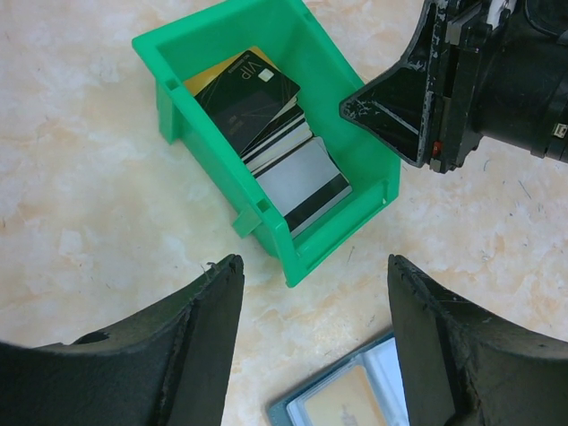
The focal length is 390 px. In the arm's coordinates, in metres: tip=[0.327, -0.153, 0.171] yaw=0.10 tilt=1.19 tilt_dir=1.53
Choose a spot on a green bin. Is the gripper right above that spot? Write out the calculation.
Green bin: at (185, 47)
Going straight down, the gripper lands at: (247, 299)
Gap right in the picture: about -0.060 m
Gap up in the picture: about 0.150 m
Picture right, in the arm's axes = (cos(yaw), sin(yaw)) = (cos(0.10), sin(0.10)) = (0.995, 0.100)
Picture up, in the arm's axes = (-sin(yaw), cos(yaw)) = (-0.100, 0.995)
Move = gap right * picture right + gap up * picture up = -0.060 * (0.995, 0.100) + 0.150 * (-0.100, 0.995) = (-0.075, 0.143) m
Target = tip + move = (0.327, -0.153) + (-0.075, 0.143) = (0.252, -0.010) m
Distance to move = sqrt((-0.075)^2 + 0.143^2) = 0.161 m
Lined up (within 0.02 m)? 0.161 >= 0.02, so no
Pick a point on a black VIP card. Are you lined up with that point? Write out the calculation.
Black VIP card: at (245, 96)
Going straight down, the gripper lands at: (247, 299)
Gap right in the picture: about -0.015 m
Gap up in the picture: about 0.147 m
Picture right, in the arm's axes = (cos(yaw), sin(yaw)) = (cos(0.10), sin(0.10)) = (0.995, 0.100)
Picture up, in the arm's axes = (-sin(yaw), cos(yaw)) = (-0.100, 0.995)
Move = gap right * picture right + gap up * picture up = -0.015 * (0.995, 0.100) + 0.147 * (-0.100, 0.995) = (-0.030, 0.145) m
Target = tip + move = (0.327, -0.153) + (-0.030, 0.145) = (0.297, -0.008) m
Distance to move = sqrt((-0.030)^2 + 0.145^2) = 0.148 m
Lined up (within 0.02 m)? 0.148 >= 0.02, so no
